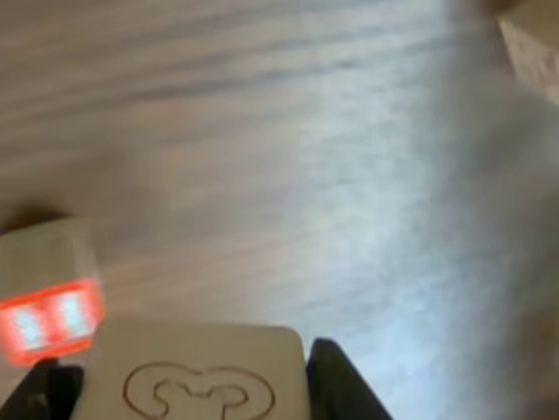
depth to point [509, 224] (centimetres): 30
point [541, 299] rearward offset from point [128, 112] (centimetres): 15
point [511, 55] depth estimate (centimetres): 24
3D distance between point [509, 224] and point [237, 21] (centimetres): 16
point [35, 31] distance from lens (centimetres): 17
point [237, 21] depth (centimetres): 19
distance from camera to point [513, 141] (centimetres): 27
